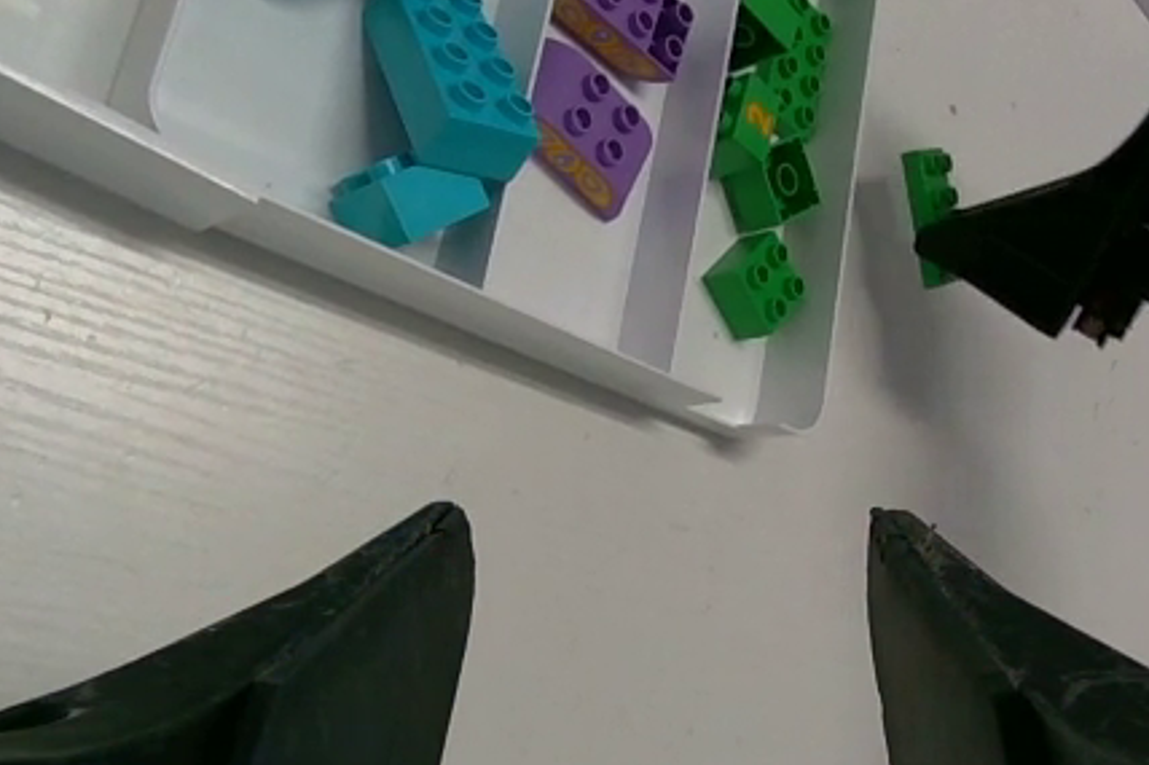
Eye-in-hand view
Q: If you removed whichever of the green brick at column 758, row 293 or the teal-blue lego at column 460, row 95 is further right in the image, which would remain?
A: the teal-blue lego
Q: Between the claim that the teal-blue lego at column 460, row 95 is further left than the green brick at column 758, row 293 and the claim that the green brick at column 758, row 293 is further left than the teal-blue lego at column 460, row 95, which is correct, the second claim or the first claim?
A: the first claim
